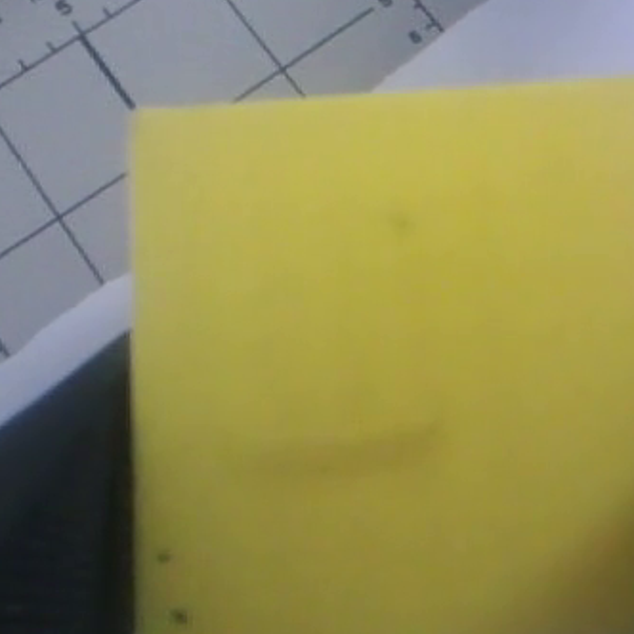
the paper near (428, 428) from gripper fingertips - 0.03 metres
